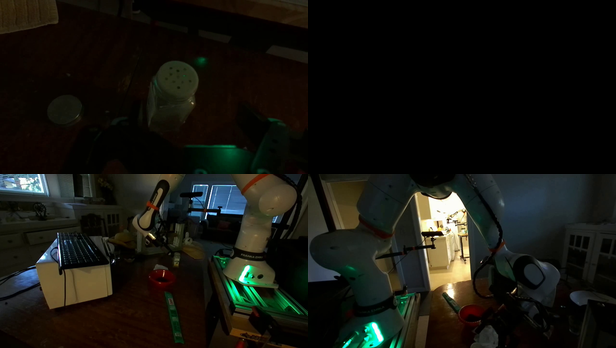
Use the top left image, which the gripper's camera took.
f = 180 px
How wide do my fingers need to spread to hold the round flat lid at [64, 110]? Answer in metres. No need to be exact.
Approx. 0.05m.
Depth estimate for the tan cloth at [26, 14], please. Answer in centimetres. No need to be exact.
Approx. 33cm.
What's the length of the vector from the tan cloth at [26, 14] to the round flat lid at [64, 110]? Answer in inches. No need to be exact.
Approx. 9in.
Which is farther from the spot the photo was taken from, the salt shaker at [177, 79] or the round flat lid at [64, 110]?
The round flat lid.
